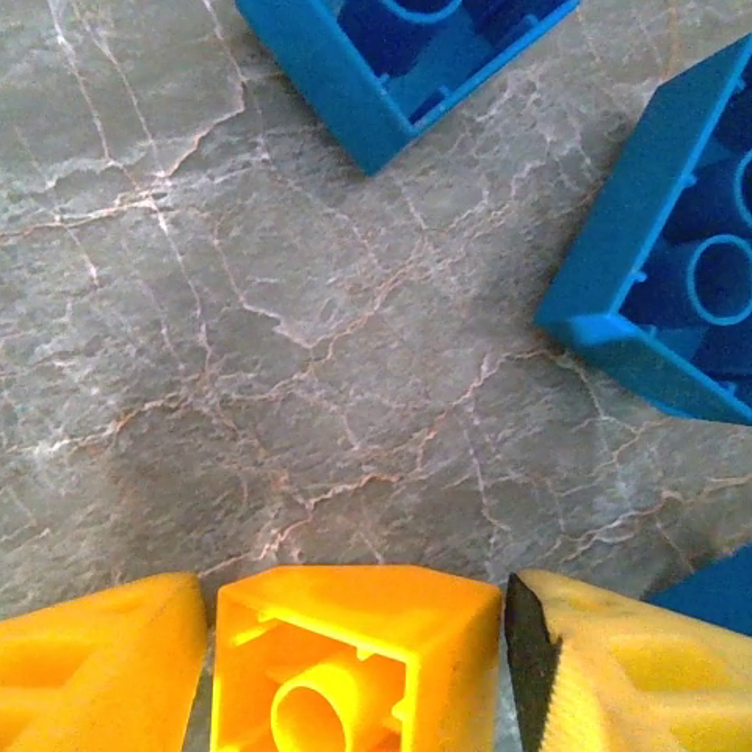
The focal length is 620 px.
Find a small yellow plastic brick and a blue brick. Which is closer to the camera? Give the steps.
Small yellow plastic brick: at (343, 658), depth ≈ 7.4 cm
Blue brick: at (699, 270), depth ≈ 9.6 cm
Comparison: 7.4 < 9.6
Closer: small yellow plastic brick
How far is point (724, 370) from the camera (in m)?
0.096
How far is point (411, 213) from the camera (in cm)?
10.0
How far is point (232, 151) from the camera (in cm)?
9.3
